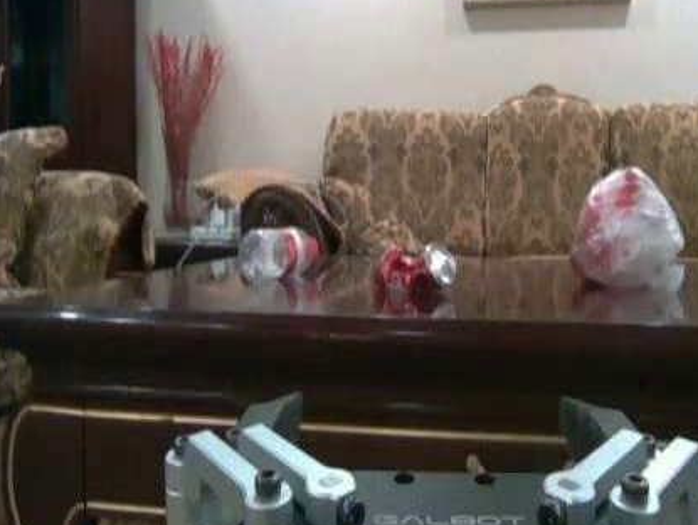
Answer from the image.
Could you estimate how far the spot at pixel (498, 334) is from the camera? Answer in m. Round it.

0.6

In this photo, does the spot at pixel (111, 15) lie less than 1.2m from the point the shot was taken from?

No.

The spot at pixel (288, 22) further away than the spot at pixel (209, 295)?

Yes.

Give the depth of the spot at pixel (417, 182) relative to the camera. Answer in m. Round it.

2.5

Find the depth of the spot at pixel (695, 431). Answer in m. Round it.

0.6

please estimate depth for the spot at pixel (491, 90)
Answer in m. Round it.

2.7

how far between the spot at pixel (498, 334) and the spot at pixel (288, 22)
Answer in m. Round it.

2.6

